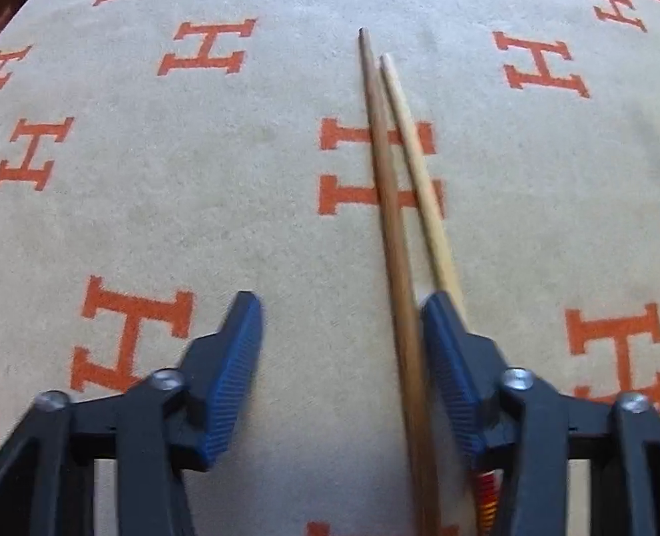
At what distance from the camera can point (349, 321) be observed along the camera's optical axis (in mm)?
131

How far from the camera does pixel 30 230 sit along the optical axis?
14.8 centimetres

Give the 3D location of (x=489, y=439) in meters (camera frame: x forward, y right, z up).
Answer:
(0.072, 0.031, -0.035)

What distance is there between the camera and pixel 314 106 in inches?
6.42

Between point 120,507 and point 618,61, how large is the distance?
0.915ft

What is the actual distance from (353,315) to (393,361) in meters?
0.020

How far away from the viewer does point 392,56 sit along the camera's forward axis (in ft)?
0.566

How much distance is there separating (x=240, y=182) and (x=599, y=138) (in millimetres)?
160

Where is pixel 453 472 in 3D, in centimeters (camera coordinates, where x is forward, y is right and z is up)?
(11.2, 3.7, -6.5)

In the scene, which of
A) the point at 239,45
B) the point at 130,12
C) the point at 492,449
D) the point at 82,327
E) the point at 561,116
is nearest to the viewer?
the point at 492,449

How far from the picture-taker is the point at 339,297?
0.134 metres

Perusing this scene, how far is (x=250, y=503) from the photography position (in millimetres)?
112

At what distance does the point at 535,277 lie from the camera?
13.2 cm

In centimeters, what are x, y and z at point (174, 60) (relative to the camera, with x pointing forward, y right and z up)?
(17.9, -8.2, 10.2)

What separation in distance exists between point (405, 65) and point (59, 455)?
0.191m

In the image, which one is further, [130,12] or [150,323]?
[130,12]

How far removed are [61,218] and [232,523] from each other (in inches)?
5.38

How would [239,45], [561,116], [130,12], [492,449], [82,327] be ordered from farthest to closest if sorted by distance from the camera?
[130,12], [239,45], [561,116], [82,327], [492,449]

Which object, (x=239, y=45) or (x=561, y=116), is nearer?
(x=561, y=116)

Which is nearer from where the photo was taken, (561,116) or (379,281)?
(379,281)

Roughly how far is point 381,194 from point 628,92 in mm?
155

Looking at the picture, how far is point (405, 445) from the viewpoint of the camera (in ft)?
0.383

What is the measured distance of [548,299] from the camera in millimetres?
129
